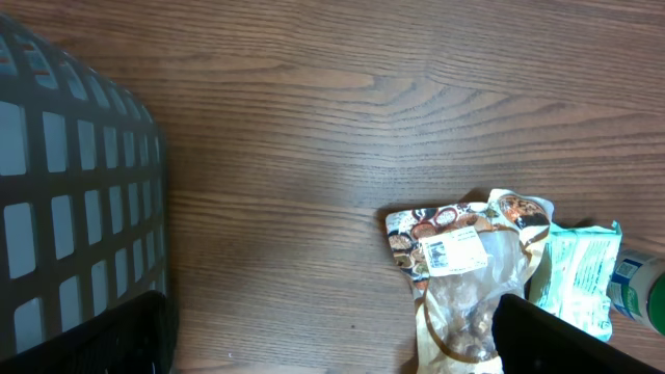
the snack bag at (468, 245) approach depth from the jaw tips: 16.6 cm
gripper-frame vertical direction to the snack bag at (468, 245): down
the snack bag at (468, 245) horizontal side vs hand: right
